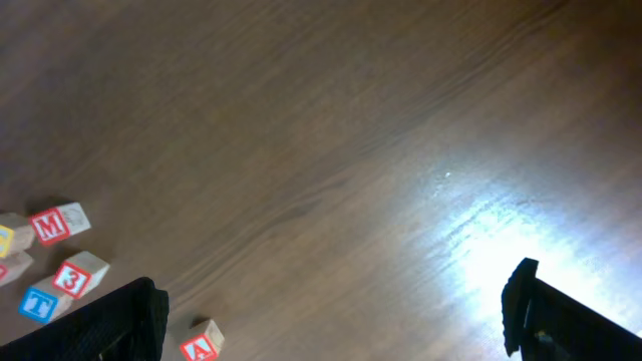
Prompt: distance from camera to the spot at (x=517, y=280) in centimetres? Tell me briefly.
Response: I'd estimate 8.8 centimetres.

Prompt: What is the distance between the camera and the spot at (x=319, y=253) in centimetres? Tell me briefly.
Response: About 36.0 centimetres.

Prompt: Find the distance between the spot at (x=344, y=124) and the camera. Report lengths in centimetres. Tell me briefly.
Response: Somewhere near 34.7 centimetres.

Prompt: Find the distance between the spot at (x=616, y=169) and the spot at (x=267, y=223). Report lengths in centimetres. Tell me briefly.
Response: About 40.4 centimetres apart.

